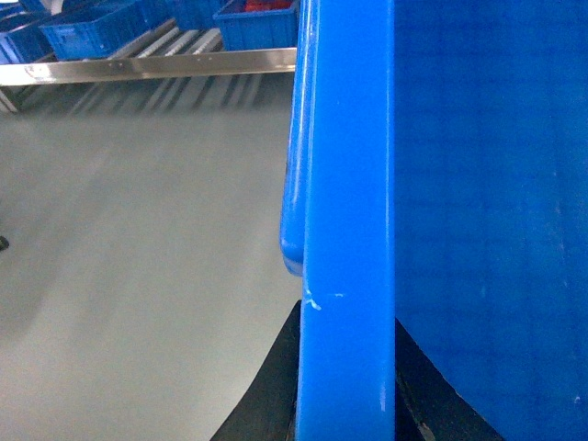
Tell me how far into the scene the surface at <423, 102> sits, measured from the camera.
23.7 cm.

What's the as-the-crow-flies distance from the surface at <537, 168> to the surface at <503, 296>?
8.0 cm.

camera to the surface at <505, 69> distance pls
23.2 cm.

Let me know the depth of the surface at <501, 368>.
19.7 cm.

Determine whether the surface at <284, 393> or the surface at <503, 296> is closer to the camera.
The surface at <284, 393>.

